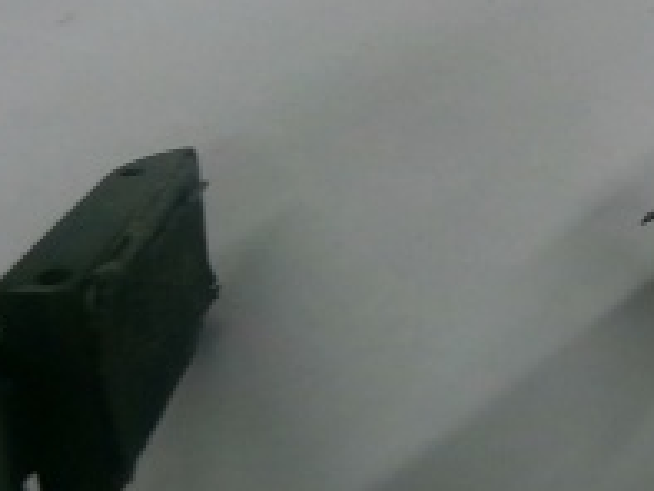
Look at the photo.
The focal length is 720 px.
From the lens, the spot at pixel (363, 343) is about 12.5 centimetres away.
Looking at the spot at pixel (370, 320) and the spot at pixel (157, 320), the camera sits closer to the spot at pixel (157, 320).
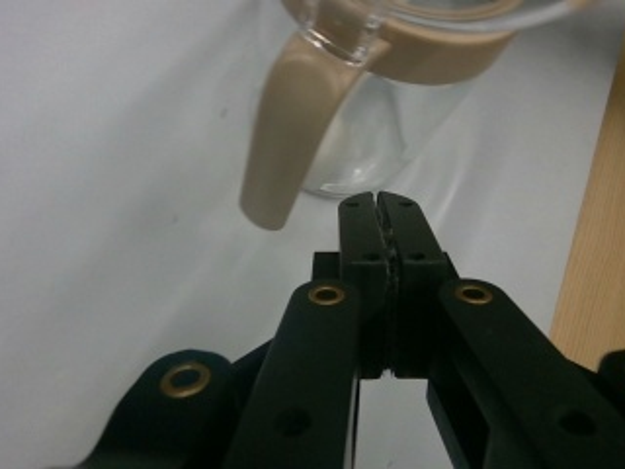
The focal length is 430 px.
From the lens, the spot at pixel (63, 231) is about 15.7 centimetres away.
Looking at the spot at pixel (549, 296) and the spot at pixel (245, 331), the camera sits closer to the spot at pixel (245, 331).
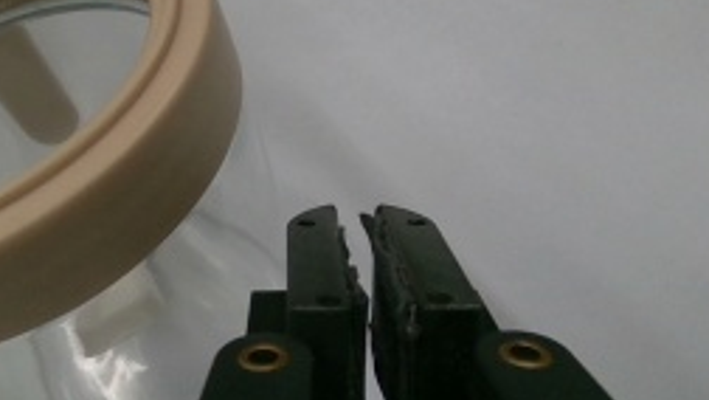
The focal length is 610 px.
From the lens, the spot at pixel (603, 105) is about 18.8 centimetres away.
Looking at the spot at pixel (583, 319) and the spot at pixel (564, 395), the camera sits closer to the spot at pixel (564, 395).
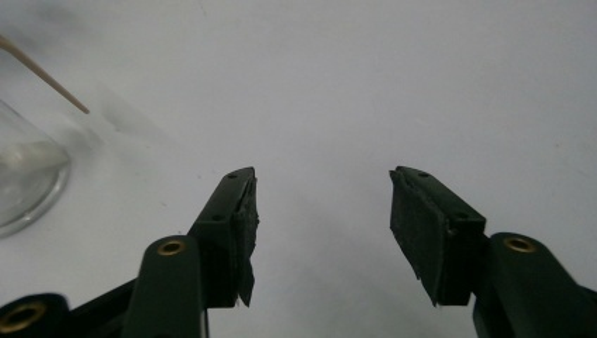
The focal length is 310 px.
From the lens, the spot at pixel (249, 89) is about 24.0 centimetres away.
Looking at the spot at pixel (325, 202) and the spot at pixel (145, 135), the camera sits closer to the spot at pixel (325, 202).
